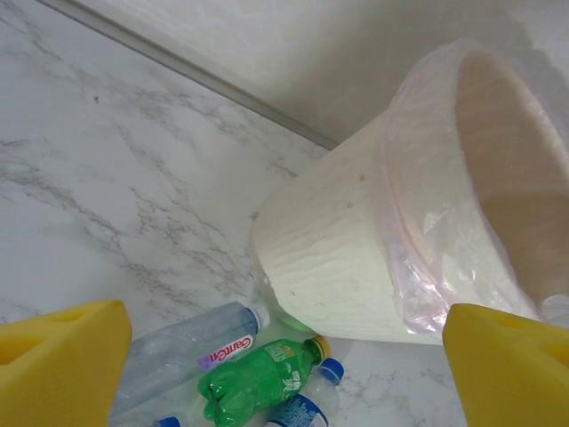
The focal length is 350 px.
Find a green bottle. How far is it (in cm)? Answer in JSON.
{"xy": [257, 377], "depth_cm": 35.1}
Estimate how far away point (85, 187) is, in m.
0.363
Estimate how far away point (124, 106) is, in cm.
41.4
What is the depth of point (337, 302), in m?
0.337
